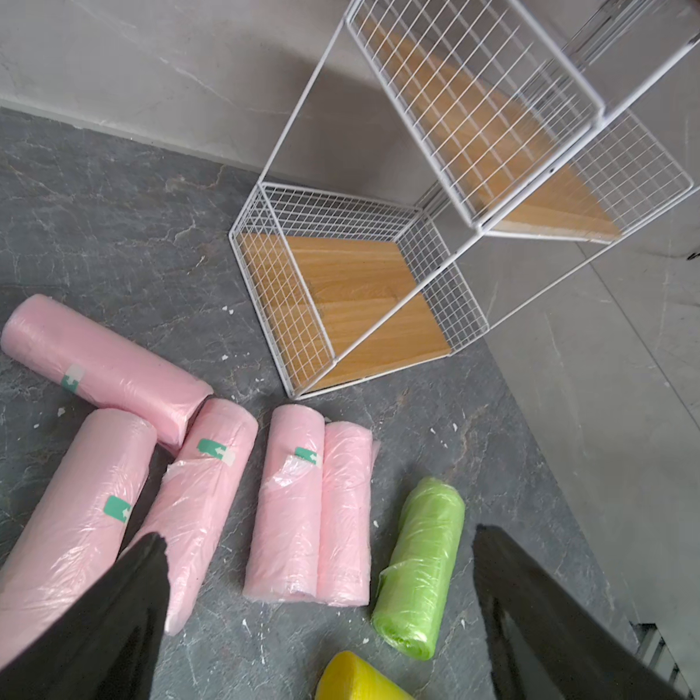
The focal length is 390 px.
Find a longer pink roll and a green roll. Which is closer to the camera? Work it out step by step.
Longer pink roll: pixel (193, 501), depth ~ 25.5 cm
Green roll: pixel (408, 613), depth ~ 30.6 cm
Compare the depths: 25.5 < 30.6
Answer: longer pink roll
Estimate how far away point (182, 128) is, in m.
0.484
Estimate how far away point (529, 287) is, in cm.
68.4
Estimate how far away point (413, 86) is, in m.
0.264
